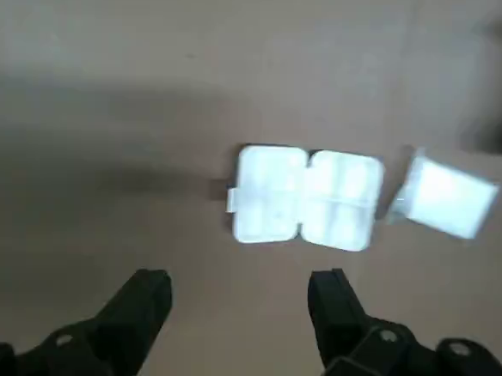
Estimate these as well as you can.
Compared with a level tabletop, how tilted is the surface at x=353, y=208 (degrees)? 1
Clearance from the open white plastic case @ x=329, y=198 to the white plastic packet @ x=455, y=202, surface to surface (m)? 0.020
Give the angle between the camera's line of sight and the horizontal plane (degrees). 72
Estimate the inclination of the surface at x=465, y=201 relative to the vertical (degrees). 86
